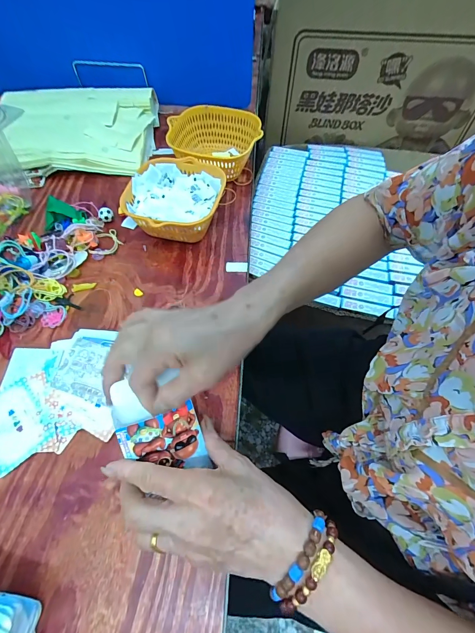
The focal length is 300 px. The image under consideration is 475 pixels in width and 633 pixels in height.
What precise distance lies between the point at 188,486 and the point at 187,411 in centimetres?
6.0

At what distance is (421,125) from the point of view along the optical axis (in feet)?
2.35

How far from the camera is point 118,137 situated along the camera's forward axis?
1.820ft

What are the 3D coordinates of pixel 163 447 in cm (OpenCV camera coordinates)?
(-6.1, 10.9, 24.7)

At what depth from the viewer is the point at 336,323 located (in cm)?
51.8

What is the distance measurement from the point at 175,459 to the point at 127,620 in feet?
0.47

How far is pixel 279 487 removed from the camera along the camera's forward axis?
23.4 cm

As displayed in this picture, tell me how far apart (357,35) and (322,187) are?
284 mm

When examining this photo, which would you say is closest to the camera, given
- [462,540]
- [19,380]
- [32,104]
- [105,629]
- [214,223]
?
[462,540]

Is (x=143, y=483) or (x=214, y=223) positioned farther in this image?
(x=214, y=223)

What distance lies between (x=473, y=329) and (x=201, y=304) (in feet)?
0.97

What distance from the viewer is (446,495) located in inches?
8.29

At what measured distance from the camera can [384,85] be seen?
669mm

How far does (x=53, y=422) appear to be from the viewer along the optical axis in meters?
0.32

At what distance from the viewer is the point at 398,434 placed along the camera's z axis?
258mm

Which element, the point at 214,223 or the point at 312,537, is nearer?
the point at 312,537

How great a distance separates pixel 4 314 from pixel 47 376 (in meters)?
0.10

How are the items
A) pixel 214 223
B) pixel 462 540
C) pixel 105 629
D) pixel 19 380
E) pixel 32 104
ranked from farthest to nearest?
pixel 32 104
pixel 214 223
pixel 19 380
pixel 105 629
pixel 462 540

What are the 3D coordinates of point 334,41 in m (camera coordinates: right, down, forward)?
(0.196, -0.556, 0.601)

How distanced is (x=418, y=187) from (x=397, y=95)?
608 mm

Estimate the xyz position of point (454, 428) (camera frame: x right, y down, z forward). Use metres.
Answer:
(0.152, 0.079, 0.209)

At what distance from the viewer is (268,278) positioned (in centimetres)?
28.2

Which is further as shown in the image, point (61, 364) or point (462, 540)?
point (61, 364)
